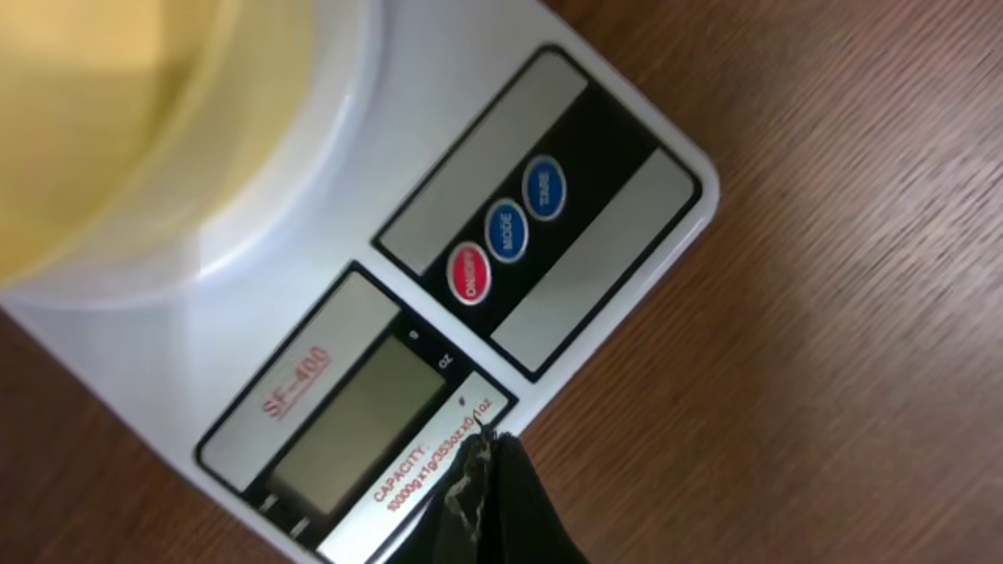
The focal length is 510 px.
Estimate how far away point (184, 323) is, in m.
0.130
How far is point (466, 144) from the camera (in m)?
0.127
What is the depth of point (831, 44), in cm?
14.3
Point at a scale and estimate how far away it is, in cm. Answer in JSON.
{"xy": [629, 204], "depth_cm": 12.9}
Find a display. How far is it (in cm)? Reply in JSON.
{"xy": [353, 431], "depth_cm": 13.3}
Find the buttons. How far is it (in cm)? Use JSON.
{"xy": [502, 235], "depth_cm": 12.9}
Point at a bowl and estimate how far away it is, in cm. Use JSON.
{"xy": [108, 108], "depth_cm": 11.3}
